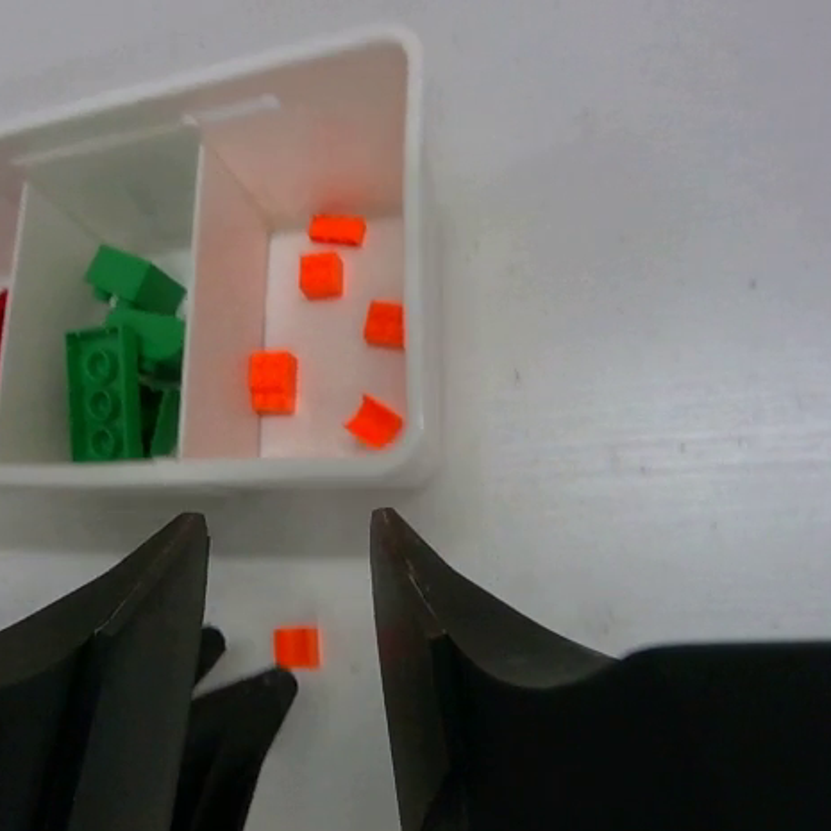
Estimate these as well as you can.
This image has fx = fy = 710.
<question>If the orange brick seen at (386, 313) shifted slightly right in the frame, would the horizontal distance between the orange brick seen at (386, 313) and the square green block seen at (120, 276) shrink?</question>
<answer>no</answer>
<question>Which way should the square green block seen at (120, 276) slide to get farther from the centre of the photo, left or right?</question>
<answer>left</answer>
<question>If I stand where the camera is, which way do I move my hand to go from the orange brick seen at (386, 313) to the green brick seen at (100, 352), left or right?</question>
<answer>left</answer>
